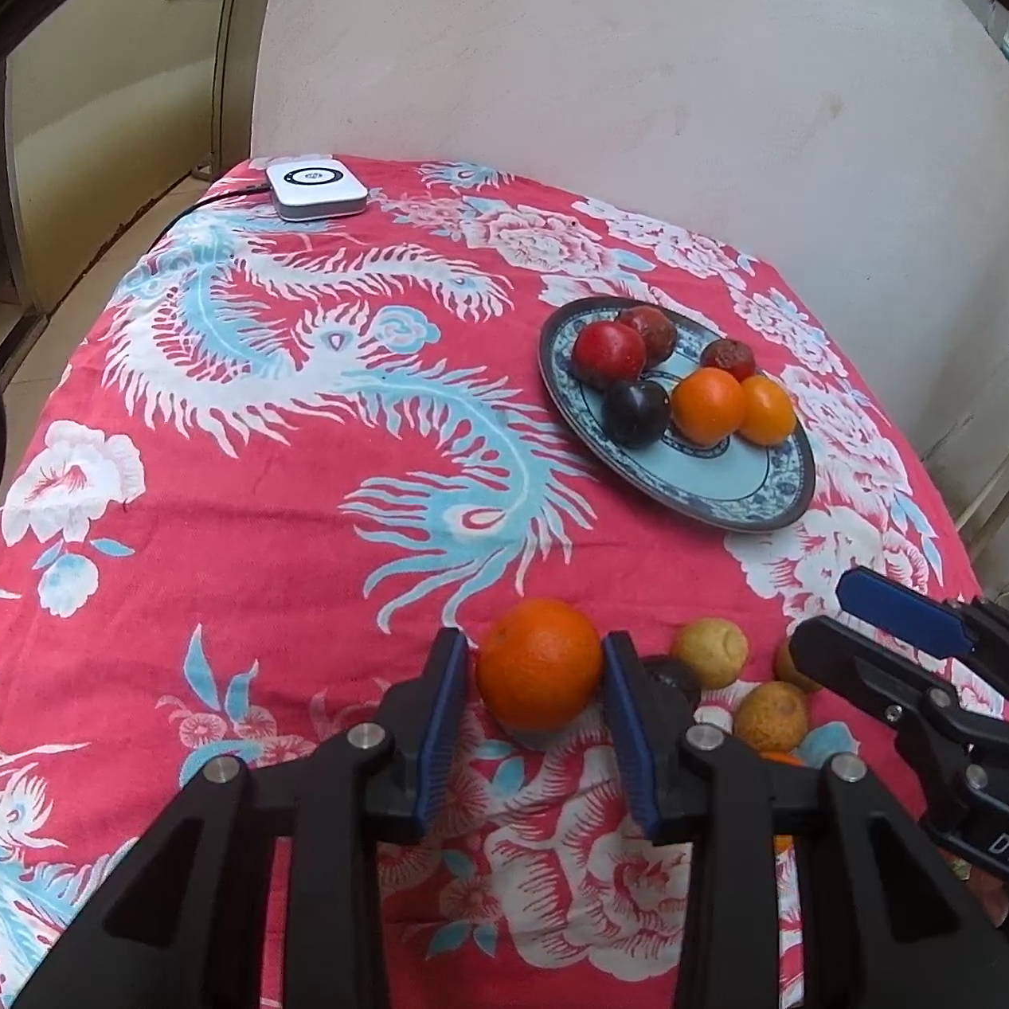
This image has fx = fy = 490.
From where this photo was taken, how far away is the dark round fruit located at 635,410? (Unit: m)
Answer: 0.180
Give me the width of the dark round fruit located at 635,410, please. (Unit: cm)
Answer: 2.7
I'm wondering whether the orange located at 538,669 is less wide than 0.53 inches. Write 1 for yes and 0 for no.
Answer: 0
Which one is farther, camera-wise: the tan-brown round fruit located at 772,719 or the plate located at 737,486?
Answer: plate
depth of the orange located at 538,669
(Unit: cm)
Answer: 10.7
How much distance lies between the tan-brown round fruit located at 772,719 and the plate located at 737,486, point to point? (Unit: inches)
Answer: 4.3
